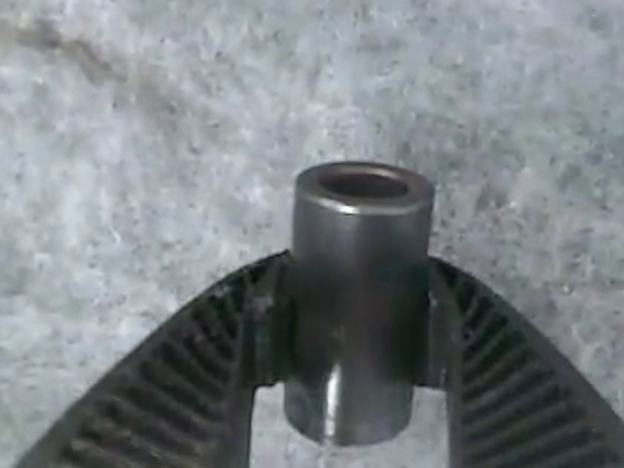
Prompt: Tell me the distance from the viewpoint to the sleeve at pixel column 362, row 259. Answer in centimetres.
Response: approximately 11.1 centimetres

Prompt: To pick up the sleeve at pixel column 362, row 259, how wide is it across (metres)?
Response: approximately 0.019 metres

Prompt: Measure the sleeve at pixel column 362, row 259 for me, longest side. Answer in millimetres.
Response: approximately 39 millimetres

